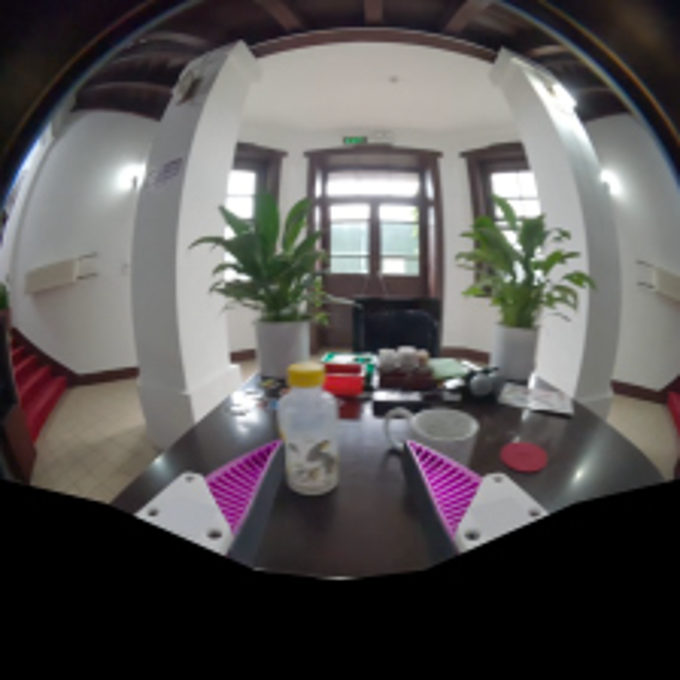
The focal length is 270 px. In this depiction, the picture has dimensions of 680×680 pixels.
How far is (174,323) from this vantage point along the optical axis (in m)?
1.169

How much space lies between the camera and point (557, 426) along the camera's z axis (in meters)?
0.382

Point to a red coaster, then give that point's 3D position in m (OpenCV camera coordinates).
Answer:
[523, 456], at (0.294, 0.190, 0.318)

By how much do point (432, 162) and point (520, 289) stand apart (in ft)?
11.273

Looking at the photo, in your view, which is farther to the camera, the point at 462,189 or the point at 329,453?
the point at 462,189

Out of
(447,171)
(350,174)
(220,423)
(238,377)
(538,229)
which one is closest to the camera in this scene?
(220,423)

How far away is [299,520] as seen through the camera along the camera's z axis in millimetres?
250

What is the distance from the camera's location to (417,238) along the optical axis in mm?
3600

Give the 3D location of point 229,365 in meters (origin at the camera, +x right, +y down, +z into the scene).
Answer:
(-0.759, 0.181, 1.689)

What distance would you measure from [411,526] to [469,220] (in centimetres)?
381.7

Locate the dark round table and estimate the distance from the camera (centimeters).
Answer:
(350,523), 24.7 centimeters

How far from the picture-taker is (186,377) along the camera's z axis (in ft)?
4.075

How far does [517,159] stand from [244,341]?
15.559 feet

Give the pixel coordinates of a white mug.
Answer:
(420, 429)

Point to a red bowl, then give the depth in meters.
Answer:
(344, 384), 0.599 meters

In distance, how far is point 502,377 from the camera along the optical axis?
0.544 m

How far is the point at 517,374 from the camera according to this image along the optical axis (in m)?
0.639

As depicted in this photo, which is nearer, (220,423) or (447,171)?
(220,423)

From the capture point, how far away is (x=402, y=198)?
3477 millimetres

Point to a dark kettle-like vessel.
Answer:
[487, 384]

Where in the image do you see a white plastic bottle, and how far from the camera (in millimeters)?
[308, 435], 271 millimeters

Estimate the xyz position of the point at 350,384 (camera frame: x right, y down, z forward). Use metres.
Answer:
(0.022, 0.102, 0.597)

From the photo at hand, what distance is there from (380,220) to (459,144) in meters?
1.820
